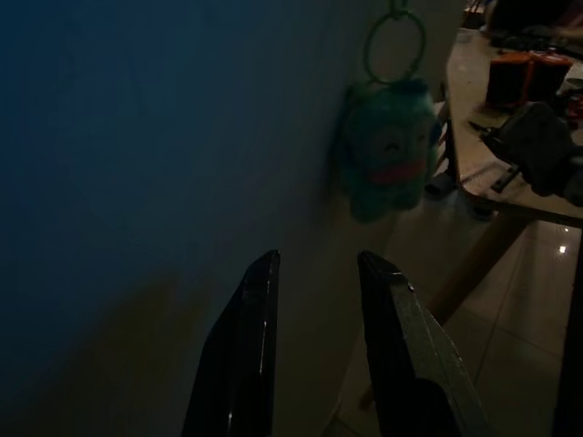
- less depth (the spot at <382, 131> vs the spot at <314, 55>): The spot at <314, 55>
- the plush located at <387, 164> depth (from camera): 25.8 cm
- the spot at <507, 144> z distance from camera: 39.4 cm
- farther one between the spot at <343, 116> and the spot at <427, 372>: The spot at <343, 116>
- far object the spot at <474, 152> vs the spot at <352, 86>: The spot at <474, 152>
